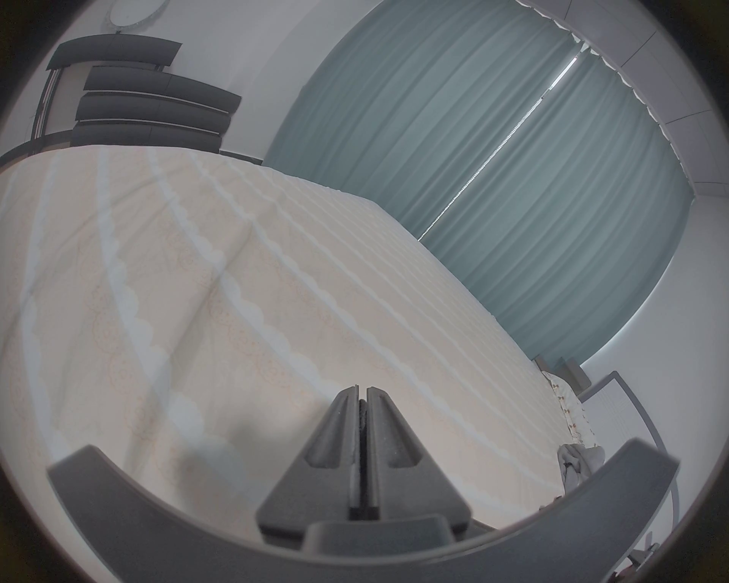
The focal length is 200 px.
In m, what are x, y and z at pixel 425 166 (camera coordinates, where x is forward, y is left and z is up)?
(1.157, -0.417, 0.844)

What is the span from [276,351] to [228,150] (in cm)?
213.7

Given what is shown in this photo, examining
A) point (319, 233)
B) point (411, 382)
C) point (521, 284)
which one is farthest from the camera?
point (521, 284)

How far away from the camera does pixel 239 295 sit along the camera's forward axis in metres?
0.14

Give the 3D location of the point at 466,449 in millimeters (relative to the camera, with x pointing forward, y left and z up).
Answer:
(162, -110, -169)

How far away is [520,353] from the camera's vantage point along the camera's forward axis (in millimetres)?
818

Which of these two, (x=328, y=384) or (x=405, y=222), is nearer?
(x=328, y=384)

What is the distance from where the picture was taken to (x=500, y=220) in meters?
1.07

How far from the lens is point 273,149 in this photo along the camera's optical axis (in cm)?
157.7

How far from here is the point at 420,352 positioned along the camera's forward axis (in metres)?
0.25

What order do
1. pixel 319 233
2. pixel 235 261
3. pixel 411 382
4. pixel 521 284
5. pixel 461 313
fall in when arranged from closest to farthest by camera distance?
pixel 235 261 < pixel 411 382 < pixel 319 233 < pixel 461 313 < pixel 521 284

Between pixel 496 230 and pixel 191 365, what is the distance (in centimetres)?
145.9

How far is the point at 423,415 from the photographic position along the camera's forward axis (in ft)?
0.55

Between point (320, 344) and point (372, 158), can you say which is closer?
point (320, 344)

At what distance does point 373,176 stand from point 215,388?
5.028 ft

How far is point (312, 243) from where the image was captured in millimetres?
271

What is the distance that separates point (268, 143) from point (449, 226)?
74.08 inches

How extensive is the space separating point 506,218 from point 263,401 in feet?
4.80

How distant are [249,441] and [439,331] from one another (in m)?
0.32

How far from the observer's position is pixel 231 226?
0.19 metres

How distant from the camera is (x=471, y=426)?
194 millimetres

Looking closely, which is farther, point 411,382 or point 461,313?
point 461,313

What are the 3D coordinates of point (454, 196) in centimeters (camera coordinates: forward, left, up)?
(114.3, -59.4, 62.7)
